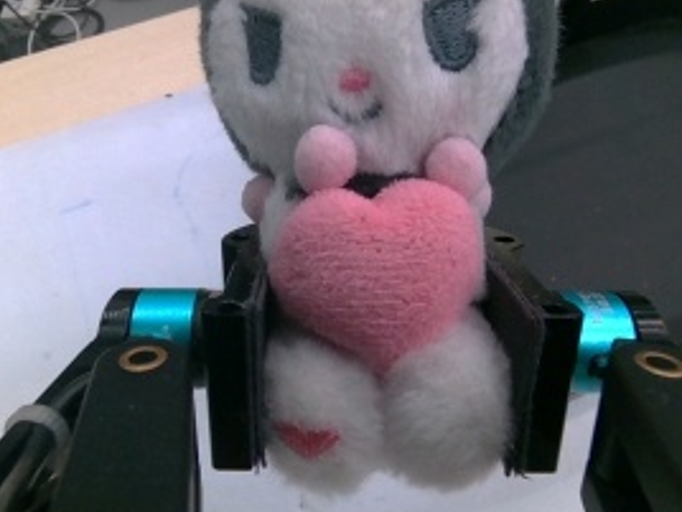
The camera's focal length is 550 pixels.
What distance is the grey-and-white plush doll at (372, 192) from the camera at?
It's about 8.8 centimeters away.
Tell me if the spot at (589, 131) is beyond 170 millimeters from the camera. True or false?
true
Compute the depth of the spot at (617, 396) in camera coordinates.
It's about 7.2 centimeters away.
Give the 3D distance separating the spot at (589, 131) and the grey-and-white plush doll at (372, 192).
Estimated: 21.3 centimeters.
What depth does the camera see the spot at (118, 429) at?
5.8 centimeters.
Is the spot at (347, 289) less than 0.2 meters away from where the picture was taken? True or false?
true
